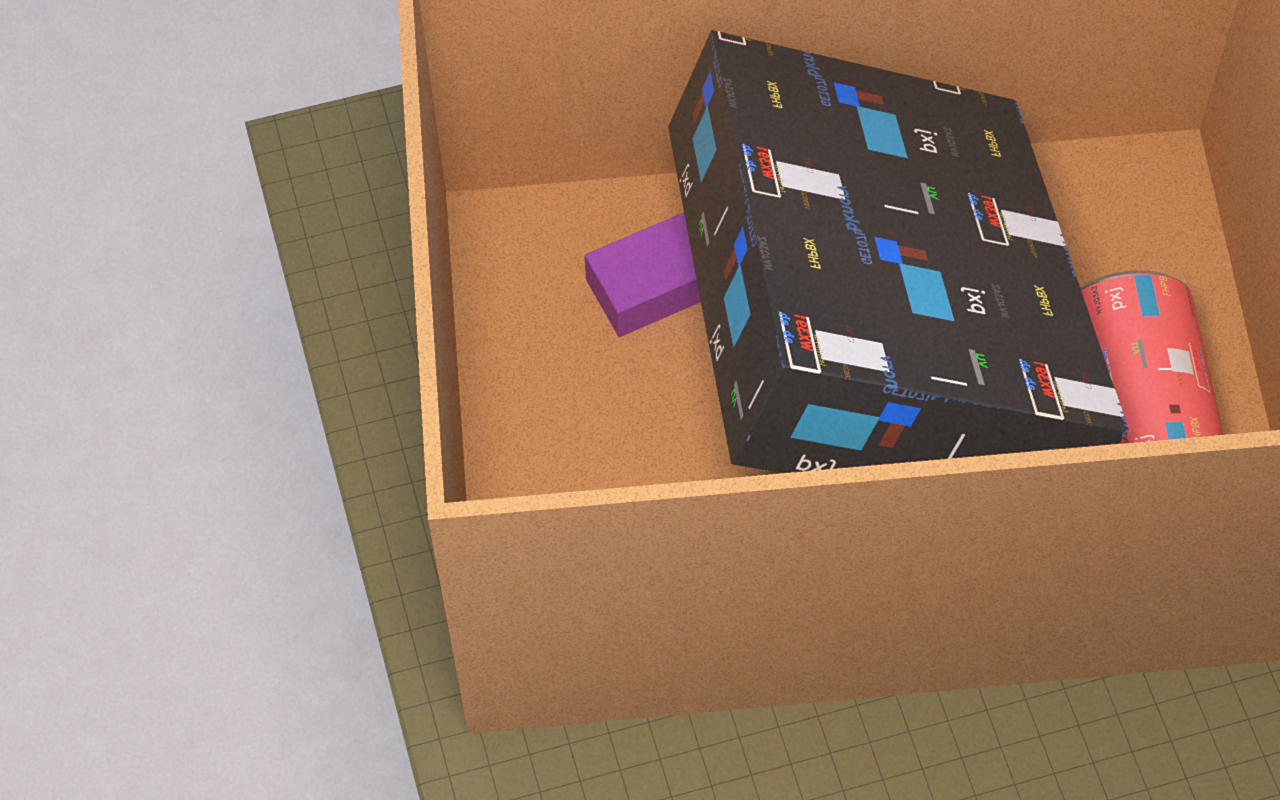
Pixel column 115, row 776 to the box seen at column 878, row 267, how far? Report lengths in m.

1.10 m.

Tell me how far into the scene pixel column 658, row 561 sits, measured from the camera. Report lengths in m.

1.07 m.

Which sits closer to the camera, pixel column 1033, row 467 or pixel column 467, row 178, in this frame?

Pixel column 1033, row 467.

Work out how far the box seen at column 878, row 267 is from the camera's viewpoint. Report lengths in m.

1.14 m.

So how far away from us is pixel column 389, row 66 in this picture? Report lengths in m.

2.37 m.

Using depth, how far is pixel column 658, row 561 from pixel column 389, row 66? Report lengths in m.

1.37 m.

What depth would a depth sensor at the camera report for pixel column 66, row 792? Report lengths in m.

2.04 m.

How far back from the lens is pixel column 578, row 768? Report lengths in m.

1.20 m.

